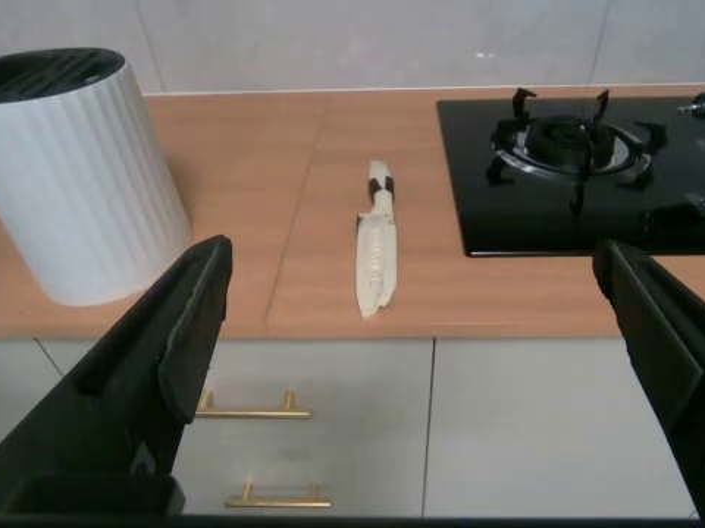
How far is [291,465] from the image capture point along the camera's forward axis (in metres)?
0.706

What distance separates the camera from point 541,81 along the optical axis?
2.944 feet

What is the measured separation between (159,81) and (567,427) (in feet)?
3.017

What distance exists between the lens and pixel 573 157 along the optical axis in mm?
645

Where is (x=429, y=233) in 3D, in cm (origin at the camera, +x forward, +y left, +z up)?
(55.2, -9.0, 3.4)

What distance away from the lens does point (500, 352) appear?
51.3cm

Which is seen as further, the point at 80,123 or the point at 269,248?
the point at 269,248

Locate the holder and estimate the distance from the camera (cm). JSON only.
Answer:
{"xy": [60, 175], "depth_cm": 40.1}

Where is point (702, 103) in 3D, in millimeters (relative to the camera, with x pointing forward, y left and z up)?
(589, -451, 207)

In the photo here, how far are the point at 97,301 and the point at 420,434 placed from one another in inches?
16.78

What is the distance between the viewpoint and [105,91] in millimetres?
403

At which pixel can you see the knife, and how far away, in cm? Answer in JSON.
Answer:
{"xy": [376, 257], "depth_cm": 50.5}

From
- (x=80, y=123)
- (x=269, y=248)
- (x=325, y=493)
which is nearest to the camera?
(x=80, y=123)

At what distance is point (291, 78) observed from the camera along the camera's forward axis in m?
0.913

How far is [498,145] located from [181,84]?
0.612 meters

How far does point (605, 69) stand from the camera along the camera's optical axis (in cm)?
88.1

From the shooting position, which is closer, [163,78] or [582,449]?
[582,449]

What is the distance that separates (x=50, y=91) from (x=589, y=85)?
2.888 ft

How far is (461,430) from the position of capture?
643 millimetres

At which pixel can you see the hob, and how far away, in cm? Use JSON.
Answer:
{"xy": [619, 175], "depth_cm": 63.2}
